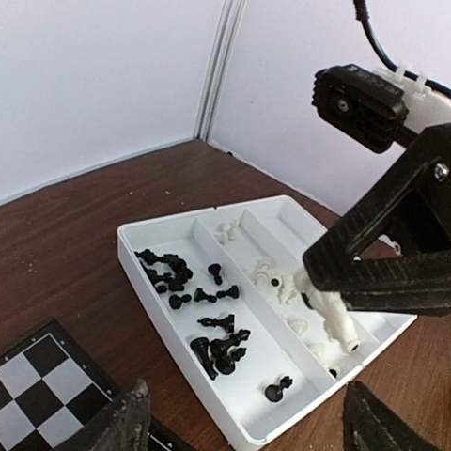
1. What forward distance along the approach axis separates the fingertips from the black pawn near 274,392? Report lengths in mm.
114 millimeters
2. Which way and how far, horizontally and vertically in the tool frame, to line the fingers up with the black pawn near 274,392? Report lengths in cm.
2.5 centimeters to the right, 14.7 centimeters down
